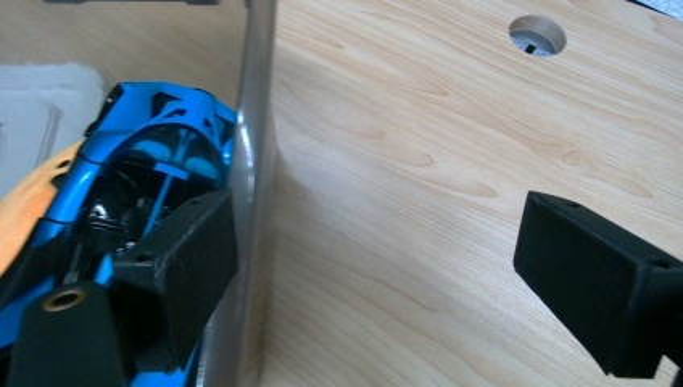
hey which is further back, the spot at pixel (471,54) or the spot at pixel (24,255)
=> The spot at pixel (471,54)
Could you estimate how far the container wall at pixel (256,121) is from the camera? No need to be exact.
=> 12 centimeters
At what distance from the camera does the spot at pixel (163,341) appear? No need to be exact.
=> 7 centimeters
Need depth of the spot at pixel (73,73) from the camera. No need to be exact.
=> 29 centimeters
Can you estimate how far the container wall at pixel (256,121) is from the spot at pixel (521,31)? No need to be exact.
=> 31 centimeters
Quick check: how far is the spot at pixel (163,341) from the spot at pixel (471,54)? No need to be exact.
=> 31 centimeters
What's the camera's distance to the spot at pixel (521,31)? No need to be exact.
=> 32 centimeters
